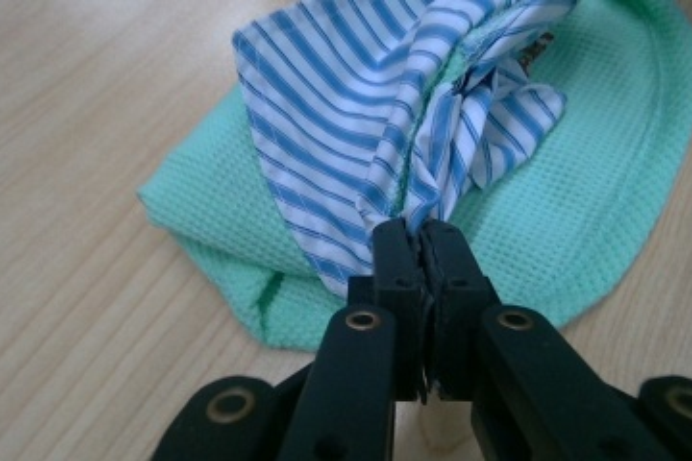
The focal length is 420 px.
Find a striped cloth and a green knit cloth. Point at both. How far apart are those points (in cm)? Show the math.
Striped cloth: pixel (398, 110), depth ≈ 11.3 cm
Green knit cloth: pixel (556, 225), depth ≈ 12.9 cm
Difference across the image ≈ 5.9 cm
Depth difference = 12.9 - 11.3 = 1.6 cm
Distance = √(difference across the image² + depth difference²) = √(5.9² + 1.6²) = 6.1 cm
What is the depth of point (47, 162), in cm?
16.8
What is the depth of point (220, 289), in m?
0.132
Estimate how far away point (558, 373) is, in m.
0.057
